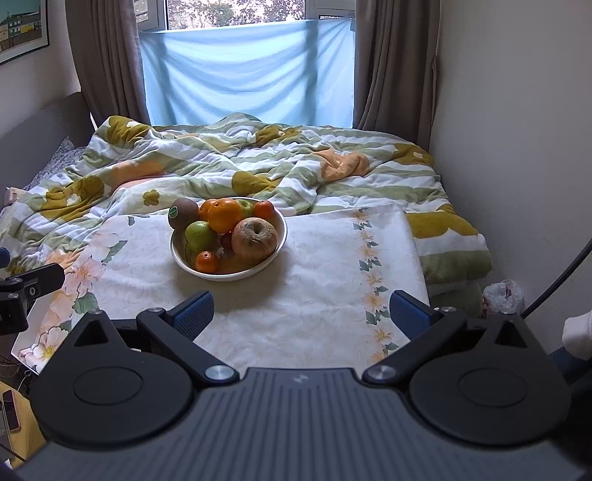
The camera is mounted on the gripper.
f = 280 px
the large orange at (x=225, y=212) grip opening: 6 centimeters
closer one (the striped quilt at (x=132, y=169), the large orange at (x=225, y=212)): The large orange
